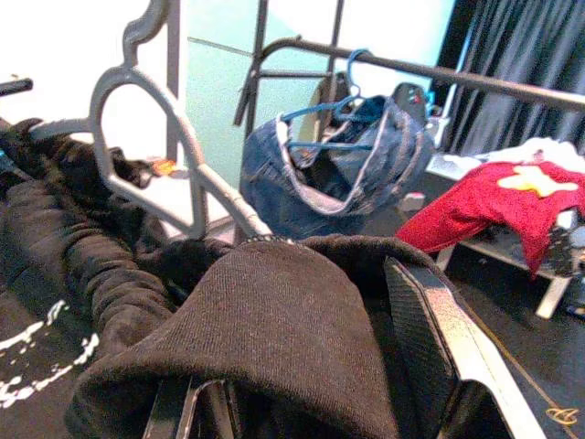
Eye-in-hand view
(1) From where the camera stands, is the point at 337,152 or the point at 450,357 closer?
Solution: The point at 450,357.
(2) What's the depth to the point at 359,144?
Solution: 60.4 centimetres.
(3) depth of the point at 114,378
Solution: 6.6 centimetres.
(4) Does the camera see the point at 368,102 at a greater distance than the point at 229,389? (Y/N)
Solution: Y.
(5) Tell me how far into the scene the point at 304,160 sits, measured from the camera.
Solution: 60.8 centimetres.
(6) Give an estimate of the distance between the point at 304,160 and the point at 229,389.
Solution: 55.5 centimetres.
